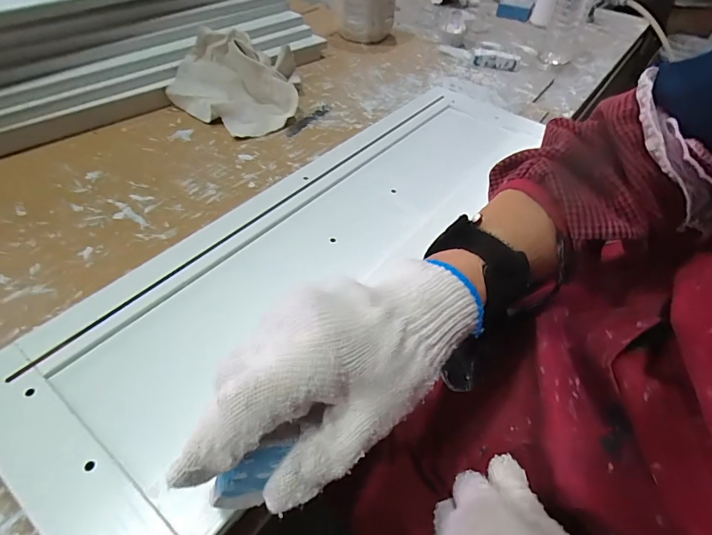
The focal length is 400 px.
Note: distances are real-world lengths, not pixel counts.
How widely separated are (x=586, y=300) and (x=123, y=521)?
0.318 metres

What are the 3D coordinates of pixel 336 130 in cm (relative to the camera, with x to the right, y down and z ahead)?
(-2.4, -16.7, 49.0)

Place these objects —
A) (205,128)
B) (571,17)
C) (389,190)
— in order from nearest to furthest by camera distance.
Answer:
(389,190) → (205,128) → (571,17)

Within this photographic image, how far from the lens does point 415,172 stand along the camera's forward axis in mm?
431

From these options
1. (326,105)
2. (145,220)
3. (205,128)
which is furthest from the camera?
(326,105)

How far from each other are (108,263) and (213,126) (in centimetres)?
22.5

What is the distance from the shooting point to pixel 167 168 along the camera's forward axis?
1.330ft

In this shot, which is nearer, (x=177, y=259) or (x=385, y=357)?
(x=385, y=357)

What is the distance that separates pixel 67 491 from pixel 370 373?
172mm

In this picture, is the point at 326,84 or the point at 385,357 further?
the point at 326,84

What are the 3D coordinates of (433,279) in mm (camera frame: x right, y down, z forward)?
(40, 6, 203)

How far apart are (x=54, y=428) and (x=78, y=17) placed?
1.446 ft

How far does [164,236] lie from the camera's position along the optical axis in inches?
13.57

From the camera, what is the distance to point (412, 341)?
17.7 centimetres

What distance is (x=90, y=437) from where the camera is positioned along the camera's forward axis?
0.218 metres

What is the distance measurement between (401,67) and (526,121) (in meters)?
0.233

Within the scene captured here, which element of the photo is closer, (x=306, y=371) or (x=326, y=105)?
(x=306, y=371)

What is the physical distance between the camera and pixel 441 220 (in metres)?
0.374

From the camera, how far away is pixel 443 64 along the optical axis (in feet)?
2.158

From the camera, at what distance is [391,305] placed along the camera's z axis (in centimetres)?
18.3

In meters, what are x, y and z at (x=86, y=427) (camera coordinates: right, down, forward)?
(-0.149, 0.089, 0.222)

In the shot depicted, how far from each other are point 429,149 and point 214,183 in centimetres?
24.4

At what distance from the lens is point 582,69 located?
2.335 ft
